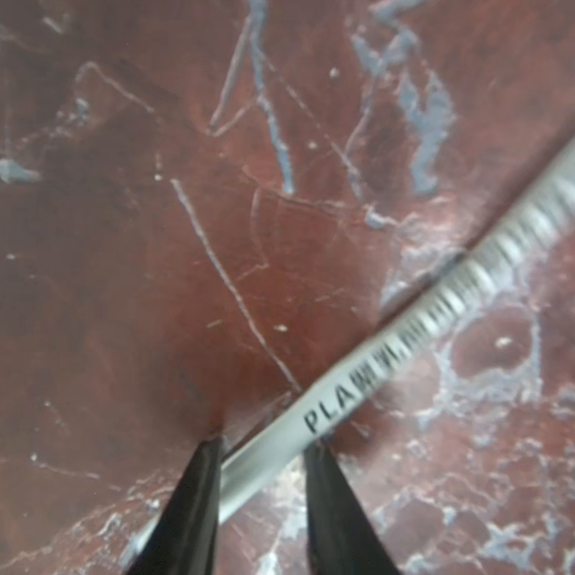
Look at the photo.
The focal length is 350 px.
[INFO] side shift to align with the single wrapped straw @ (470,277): right 0.050 meters
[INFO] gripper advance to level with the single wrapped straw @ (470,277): 0.010 meters
